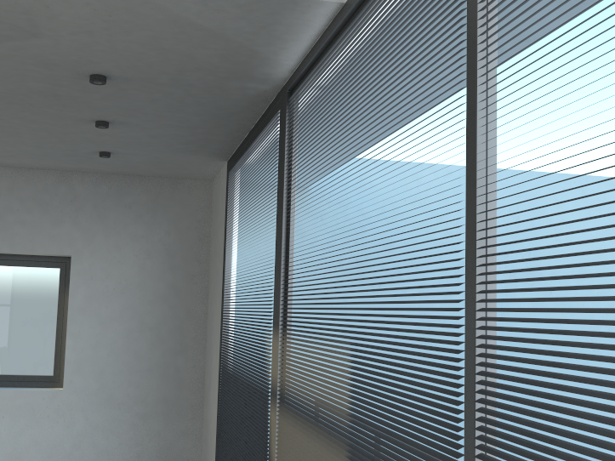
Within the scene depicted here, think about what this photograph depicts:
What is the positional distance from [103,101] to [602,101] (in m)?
3.28

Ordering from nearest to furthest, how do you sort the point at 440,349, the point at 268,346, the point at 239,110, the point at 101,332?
1. the point at 440,349
2. the point at 268,346
3. the point at 239,110
4. the point at 101,332

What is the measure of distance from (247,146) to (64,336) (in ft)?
8.80

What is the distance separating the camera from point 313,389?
295 centimetres

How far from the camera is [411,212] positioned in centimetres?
206

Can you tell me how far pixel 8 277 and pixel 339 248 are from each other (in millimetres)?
4369

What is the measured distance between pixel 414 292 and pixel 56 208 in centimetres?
477

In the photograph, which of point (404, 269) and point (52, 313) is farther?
point (52, 313)

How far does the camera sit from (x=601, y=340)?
120 cm

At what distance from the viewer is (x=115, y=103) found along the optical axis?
4.09m

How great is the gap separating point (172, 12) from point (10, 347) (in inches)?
167

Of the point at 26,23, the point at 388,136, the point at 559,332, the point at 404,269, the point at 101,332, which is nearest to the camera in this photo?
the point at 559,332

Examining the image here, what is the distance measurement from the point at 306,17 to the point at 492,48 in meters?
1.38

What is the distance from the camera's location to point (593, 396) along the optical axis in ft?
3.92

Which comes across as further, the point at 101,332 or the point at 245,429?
the point at 101,332

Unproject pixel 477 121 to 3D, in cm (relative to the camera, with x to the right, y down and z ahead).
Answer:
(37, -24, 165)

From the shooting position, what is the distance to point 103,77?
3596mm

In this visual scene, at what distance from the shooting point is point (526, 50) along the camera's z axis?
1471 millimetres

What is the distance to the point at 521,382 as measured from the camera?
140cm

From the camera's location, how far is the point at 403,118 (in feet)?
6.76

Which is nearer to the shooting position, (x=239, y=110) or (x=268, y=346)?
(x=268, y=346)

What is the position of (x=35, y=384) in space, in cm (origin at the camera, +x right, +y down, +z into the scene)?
(-226, 128, 615)

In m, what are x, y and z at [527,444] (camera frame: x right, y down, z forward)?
(0.39, 0.38, 1.38)
